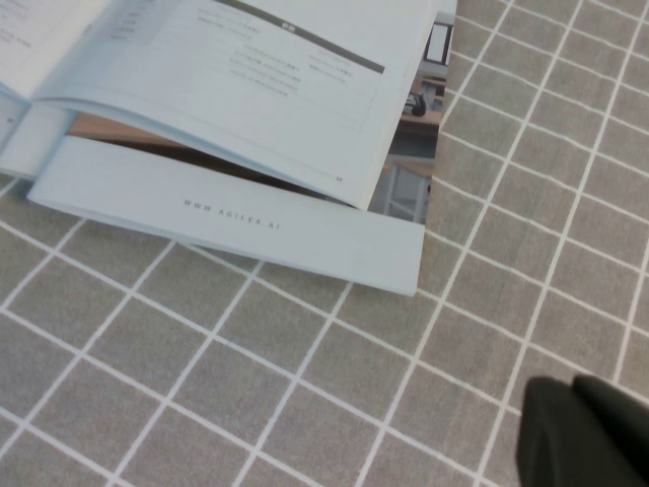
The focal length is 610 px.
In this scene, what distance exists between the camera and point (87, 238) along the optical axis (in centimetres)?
33.3

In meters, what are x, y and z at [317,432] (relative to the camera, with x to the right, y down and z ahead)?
(-0.002, 0.085, 0.296)

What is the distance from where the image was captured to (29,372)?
0.296 metres

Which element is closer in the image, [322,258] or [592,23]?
[322,258]

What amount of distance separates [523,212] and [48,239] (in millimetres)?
273

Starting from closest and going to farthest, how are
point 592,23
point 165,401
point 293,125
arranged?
point 165,401 < point 293,125 < point 592,23

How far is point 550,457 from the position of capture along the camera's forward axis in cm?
9.4

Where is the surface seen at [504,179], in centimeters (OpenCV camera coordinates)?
(11.4, -4.9, 38.8)

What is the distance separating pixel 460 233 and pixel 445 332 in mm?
65

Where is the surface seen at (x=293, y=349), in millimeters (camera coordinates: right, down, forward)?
(-15, 48, 315)

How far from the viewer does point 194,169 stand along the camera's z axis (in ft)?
1.137

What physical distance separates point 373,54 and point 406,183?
10.0 centimetres

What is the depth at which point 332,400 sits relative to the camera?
1.000ft

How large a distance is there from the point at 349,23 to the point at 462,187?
0.137 meters

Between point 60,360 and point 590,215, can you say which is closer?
point 60,360

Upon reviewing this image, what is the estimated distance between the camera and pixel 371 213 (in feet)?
1.155

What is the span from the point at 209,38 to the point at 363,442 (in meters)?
0.256

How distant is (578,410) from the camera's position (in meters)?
0.099

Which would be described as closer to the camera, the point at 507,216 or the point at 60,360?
the point at 60,360

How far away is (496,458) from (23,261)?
10.18 inches

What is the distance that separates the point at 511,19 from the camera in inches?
18.35

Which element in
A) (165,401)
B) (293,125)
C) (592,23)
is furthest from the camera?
(592,23)

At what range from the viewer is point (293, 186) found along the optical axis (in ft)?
1.154
